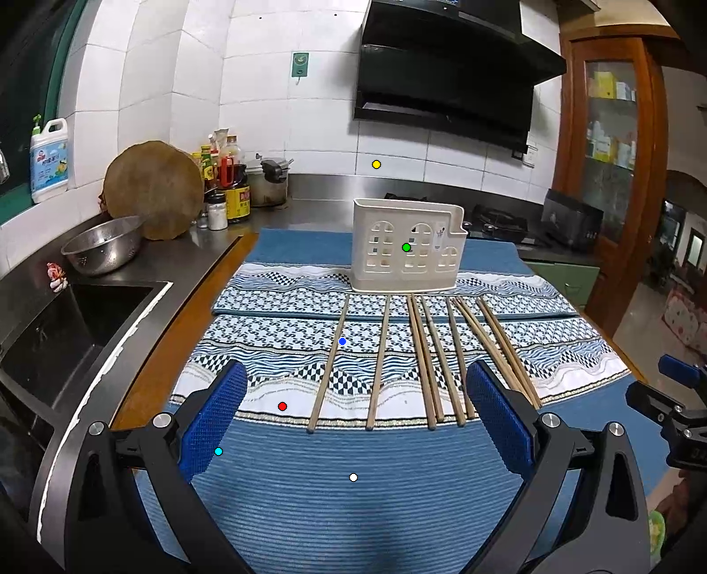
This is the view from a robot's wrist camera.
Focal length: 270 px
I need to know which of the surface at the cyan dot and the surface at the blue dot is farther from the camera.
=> the surface at the blue dot
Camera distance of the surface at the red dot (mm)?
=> 244 millimetres
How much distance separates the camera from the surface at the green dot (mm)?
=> 416 millimetres
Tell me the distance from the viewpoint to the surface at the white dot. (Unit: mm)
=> 187 millimetres
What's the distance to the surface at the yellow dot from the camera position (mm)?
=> 1162 millimetres
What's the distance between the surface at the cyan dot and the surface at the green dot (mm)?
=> 369 millimetres
